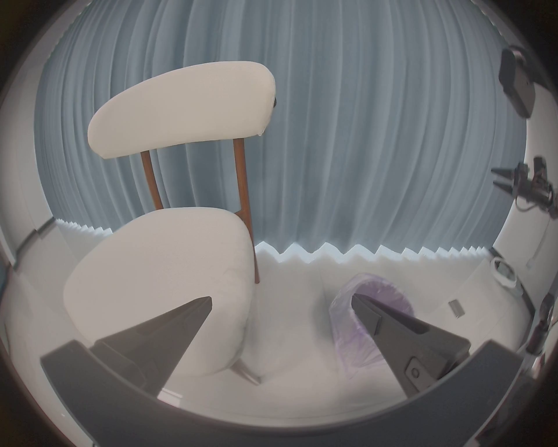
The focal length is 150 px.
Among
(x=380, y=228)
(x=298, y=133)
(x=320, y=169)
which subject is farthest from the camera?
(x=380, y=228)

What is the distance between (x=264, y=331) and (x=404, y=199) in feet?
3.073

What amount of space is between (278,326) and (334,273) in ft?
1.385

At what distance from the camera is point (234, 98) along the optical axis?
0.816ft

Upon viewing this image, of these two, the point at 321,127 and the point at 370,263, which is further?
the point at 370,263

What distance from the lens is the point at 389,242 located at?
0.800m

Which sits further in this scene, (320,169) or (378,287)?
(320,169)

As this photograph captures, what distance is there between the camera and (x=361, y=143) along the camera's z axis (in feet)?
1.955

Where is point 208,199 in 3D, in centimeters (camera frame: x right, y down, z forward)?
(-35.5, -12.5, 72.2)

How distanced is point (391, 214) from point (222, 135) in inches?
35.30

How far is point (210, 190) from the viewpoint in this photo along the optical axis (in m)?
0.699

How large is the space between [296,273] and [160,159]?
95.2 centimetres

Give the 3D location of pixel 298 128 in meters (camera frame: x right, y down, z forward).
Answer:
(0.081, -0.379, 0.533)

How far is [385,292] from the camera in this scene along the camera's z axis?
1.419ft

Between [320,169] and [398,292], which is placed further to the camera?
[320,169]

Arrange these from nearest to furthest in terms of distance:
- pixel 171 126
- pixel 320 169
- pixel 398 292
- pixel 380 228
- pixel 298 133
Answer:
pixel 171 126, pixel 398 292, pixel 298 133, pixel 320 169, pixel 380 228

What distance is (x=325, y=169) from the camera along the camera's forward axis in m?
0.639

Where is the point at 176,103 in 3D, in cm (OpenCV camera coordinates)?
(-24.3, -28.9, 25.6)

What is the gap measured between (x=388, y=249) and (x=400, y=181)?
52.1 cm

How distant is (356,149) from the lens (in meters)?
0.619

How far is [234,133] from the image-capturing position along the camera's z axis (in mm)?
288

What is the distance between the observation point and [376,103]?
1.479 feet

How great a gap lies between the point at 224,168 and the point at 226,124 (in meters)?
0.438
